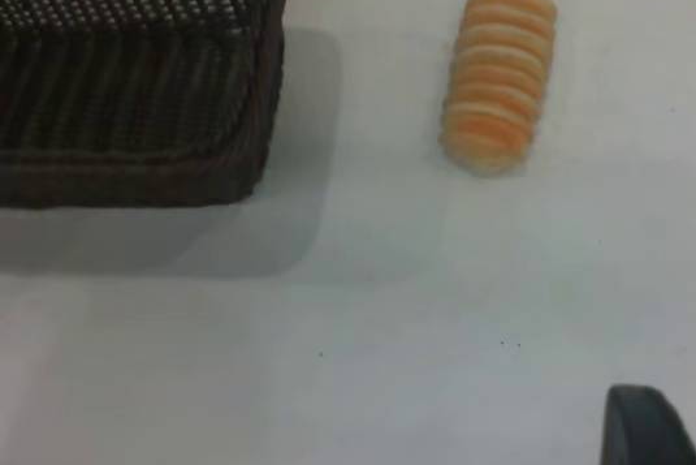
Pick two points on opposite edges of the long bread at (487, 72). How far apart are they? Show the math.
Physical span ≈ 6.4 cm
Edges: (450, 64), (546, 85)
Apparent span = √((546 - 450)² + (85 - 64)²) = 98 px
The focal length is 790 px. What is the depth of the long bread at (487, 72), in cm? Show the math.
Depth = focal length · physical span / apparent span = 790 · 6.4 / 98 = 51.6 cm
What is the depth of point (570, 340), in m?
0.450
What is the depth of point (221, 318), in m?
0.479
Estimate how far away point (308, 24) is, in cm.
58.1
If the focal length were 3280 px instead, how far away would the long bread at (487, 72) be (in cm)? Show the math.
Depth = focal length · physical span / apparent span = 3280 · 6.4 / 98 = 214.2 cm
